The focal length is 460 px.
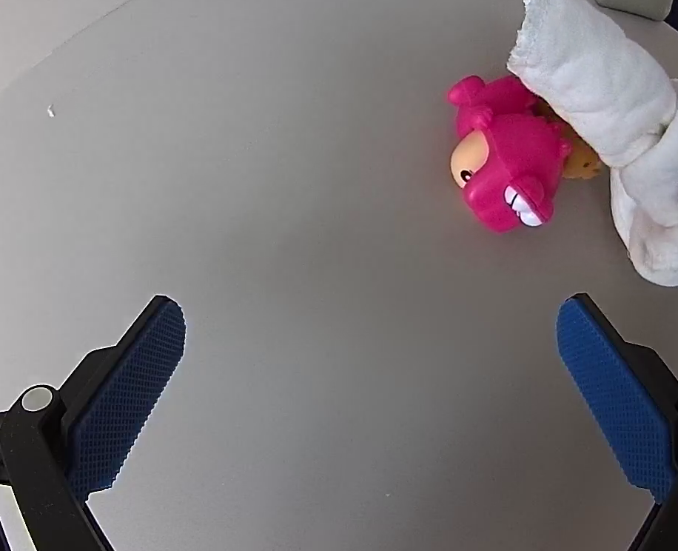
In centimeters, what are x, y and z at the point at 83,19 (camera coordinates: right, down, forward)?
(-15.5, -13.9, 20.6)

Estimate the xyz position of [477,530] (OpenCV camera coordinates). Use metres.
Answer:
(0.043, 0.088, 0.131)

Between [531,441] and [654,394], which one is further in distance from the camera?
[531,441]

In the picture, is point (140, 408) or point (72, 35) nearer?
point (140, 408)

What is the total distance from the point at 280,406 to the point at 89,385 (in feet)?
0.252

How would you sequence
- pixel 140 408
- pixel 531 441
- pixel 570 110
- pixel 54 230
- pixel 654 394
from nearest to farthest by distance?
pixel 654 394, pixel 140 408, pixel 570 110, pixel 531 441, pixel 54 230

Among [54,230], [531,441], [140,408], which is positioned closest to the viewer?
[140,408]

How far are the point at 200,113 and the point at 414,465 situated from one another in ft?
0.542

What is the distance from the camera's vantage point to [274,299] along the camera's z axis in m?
0.160

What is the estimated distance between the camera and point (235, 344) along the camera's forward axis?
0.154 m

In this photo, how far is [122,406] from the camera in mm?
85

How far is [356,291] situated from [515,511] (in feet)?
0.318

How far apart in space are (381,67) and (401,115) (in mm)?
31

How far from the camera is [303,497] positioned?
137 mm

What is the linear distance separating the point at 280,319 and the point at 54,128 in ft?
0.488

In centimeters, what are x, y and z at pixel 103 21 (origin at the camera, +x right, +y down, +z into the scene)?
(-14.3, -14.0, 21.3)

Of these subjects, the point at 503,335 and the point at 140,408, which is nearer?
the point at 140,408

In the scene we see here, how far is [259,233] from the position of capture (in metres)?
0.168

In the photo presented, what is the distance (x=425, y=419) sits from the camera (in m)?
0.145

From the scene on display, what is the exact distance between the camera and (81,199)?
173 millimetres

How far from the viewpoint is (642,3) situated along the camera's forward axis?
0.683 ft

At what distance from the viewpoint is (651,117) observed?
104 millimetres
